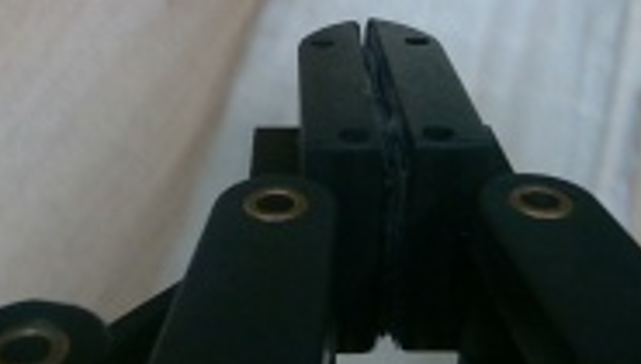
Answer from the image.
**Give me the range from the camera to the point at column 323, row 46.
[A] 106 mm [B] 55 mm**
[A]

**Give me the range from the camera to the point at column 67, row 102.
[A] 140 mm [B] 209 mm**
[A]

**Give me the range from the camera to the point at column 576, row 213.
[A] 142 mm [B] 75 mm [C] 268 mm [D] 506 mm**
[B]

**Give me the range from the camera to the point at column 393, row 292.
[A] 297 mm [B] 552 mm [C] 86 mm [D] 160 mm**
[C]

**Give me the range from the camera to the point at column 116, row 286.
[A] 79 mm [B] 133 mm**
[B]

